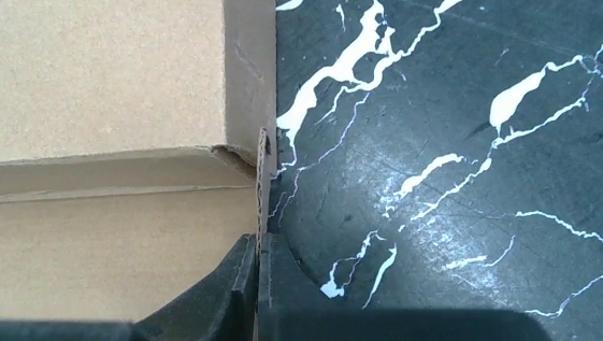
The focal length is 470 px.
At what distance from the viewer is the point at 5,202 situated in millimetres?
189

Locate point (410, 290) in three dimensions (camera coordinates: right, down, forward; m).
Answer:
(0.039, 0.044, 0.169)

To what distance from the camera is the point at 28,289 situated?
18.1 cm

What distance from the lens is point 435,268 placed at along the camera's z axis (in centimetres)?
16.9

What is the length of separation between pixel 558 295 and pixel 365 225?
2.74 inches

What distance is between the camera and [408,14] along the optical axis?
7.27 inches

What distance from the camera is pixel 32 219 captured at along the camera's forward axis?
186mm

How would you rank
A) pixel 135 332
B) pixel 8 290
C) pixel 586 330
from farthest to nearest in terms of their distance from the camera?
pixel 8 290
pixel 586 330
pixel 135 332

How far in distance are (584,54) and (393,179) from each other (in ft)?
0.266

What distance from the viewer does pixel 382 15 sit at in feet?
0.611

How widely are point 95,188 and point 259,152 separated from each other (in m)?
0.069

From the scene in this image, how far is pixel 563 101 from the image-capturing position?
0.562ft

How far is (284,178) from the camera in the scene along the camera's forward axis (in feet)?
0.598

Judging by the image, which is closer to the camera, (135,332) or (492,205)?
(135,332)

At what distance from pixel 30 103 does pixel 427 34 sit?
14.0 centimetres

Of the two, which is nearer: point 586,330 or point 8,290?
point 586,330

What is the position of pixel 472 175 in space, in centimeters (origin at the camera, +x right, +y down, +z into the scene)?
(6.2, 0.2, 17.2)

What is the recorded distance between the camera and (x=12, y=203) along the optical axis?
189 mm

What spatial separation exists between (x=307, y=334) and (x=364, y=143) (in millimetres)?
149

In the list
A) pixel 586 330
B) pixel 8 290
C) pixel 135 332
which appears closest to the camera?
pixel 135 332

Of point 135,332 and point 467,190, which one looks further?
point 467,190

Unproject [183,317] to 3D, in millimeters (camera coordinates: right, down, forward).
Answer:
(-20, 25, 78)

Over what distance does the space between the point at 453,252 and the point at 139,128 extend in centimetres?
11.5
